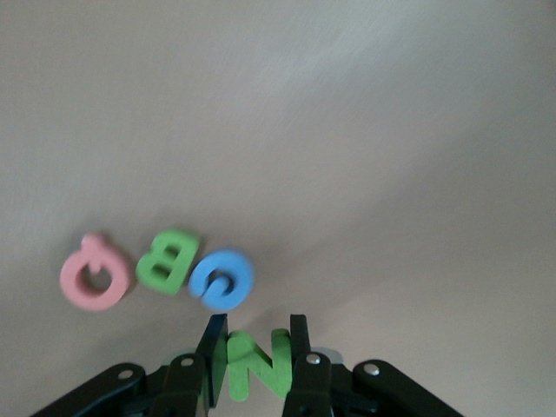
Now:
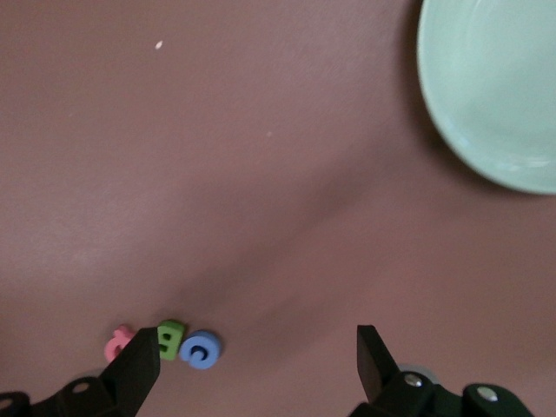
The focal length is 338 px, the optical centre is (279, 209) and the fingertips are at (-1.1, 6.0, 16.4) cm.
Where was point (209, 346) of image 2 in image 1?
[239, 271]
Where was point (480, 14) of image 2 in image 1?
out of view
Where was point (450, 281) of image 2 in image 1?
out of view
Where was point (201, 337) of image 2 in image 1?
[229, 255]
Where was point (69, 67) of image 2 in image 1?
out of view
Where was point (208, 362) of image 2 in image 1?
[233, 300]
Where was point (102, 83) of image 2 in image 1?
out of view
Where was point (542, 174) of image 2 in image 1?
out of view
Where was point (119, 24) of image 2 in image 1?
out of view
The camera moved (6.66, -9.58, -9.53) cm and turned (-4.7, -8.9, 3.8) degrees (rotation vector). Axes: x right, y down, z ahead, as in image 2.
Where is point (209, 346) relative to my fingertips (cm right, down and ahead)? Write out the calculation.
In image 1: (239, 271)
Lens distortion: small
With the camera's turn undone = (239, 271) rotated by (4.7, 8.9, -3.8) degrees = (295, 243)
Disparity in y = 243 - 346 = -103 px
Pixels from centre = 243 - 209 = 34 px
Depth = (focal length × move down - pixels from centre × move ahead) / disparity = (338 × (-9.58) - 34 × (-9.53)) / (-103) = (-3238.04 - (-324.02)) / (-103) = -2914.02 / (-103) = 28.3 cm
Right of the camera = (x - centre x) × depth / focal length = (209 - 279) × 28.3 / 338 = -5.9 cm
Down from the camera = (y - centre y) × depth / focal length = (346 - 209) × 28.3 / 338 = 11.5 cm
From the fingertips = (right, down, depth) - fingertips = (-5.9, 11.5, 28.3) - (-1.1, 6.0, 16.4) = (-4.8, 5.5, 11.9) cm
Between the fingers? no
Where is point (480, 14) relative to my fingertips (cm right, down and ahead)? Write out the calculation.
In image 1: out of view, so can't triangulate
Estimated depth ≈ 21.7 cm
Right of the camera ≈ 13.1 cm
Down from the camera ≈ -12.7 cm
From the fingertips = (right, down, depth) - fingertips = (13.1, -12.7, 21.7) - (-1.1, 6.0, 16.4) = (14.2, -18.7, 5.3) cm
Between the fingers? no
